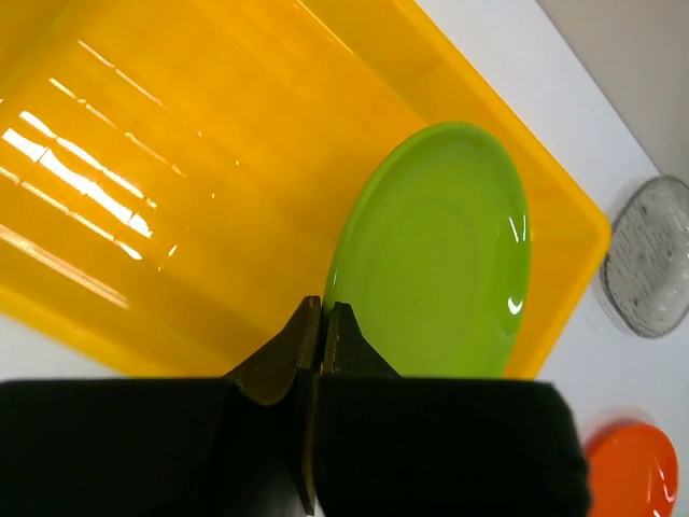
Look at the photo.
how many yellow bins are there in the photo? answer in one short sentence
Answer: there is one yellow bin.
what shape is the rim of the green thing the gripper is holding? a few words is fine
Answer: round, like a disc
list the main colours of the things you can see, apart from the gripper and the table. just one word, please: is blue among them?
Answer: no
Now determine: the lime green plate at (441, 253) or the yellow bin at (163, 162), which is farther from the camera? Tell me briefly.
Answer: The yellow bin is farther.
